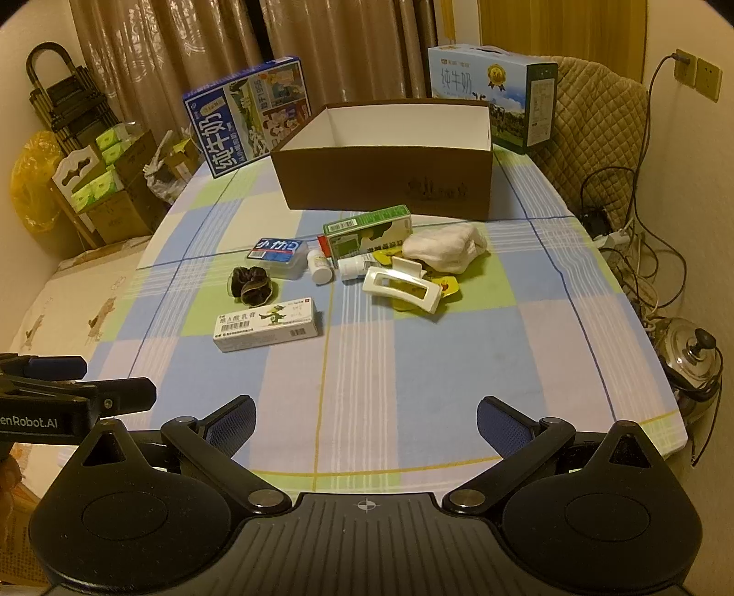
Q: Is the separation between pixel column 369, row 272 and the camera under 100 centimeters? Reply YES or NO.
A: YES
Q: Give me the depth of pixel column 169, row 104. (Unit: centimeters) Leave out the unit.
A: 136.9
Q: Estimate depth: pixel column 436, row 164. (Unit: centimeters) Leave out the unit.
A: 43.0
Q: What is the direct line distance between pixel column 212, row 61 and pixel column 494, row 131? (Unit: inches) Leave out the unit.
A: 59.3
